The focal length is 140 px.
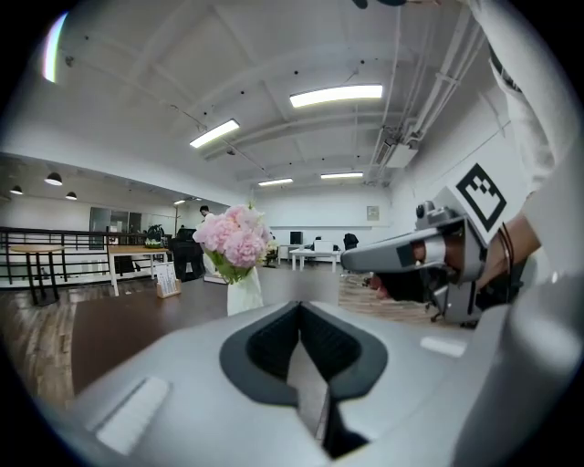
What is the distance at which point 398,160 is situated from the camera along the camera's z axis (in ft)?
8.23

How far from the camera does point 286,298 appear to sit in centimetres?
56.0

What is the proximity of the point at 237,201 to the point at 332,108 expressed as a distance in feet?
14.09

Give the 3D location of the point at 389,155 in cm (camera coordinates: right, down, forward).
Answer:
(216.2, -177.7, 256.0)

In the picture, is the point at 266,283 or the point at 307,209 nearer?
the point at 266,283

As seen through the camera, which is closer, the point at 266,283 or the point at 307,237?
the point at 266,283

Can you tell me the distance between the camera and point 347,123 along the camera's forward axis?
2264 millimetres

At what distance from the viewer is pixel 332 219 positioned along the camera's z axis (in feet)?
16.37

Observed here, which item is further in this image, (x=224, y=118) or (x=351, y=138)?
(x=351, y=138)

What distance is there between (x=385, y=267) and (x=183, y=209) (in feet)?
24.41

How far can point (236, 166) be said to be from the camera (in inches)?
166.78

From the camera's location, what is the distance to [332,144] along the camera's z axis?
10.381 ft

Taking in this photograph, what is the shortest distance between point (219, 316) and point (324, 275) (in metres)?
0.71

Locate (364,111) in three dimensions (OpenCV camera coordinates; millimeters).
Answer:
(1324, -2314, 1952)

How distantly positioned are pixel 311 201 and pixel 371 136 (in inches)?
119.04

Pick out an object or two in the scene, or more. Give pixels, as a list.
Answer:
- flowers [235, 238]

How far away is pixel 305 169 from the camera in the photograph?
4081mm

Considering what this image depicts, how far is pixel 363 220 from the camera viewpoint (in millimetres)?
4686
